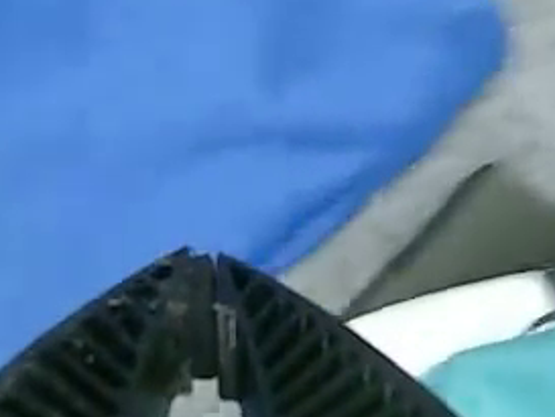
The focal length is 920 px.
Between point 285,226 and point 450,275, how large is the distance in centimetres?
5.0

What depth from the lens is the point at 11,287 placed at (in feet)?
0.838

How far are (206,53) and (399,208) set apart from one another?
75 millimetres

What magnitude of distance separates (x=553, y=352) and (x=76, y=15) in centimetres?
15.4

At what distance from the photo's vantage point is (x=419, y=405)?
10.2cm

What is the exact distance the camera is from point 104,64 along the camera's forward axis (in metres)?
0.239

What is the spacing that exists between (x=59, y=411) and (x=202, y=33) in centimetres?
15.7

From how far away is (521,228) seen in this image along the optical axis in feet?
0.891

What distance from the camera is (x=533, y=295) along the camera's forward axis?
0.261 metres

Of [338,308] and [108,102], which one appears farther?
[338,308]

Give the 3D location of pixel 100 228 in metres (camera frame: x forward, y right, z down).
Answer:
(0.255, -0.049, 0.006)

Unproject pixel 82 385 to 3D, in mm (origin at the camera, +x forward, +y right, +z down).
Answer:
(106, -22, 20)

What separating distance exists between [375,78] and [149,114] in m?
0.064

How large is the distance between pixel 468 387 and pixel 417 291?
0.033m

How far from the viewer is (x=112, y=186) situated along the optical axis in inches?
9.89

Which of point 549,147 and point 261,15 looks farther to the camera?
point 549,147

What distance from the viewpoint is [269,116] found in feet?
0.836

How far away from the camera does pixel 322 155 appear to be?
0.861 ft

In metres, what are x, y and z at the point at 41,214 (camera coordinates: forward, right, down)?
(0.250, -0.064, 0.002)

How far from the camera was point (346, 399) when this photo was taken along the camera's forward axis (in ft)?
0.342
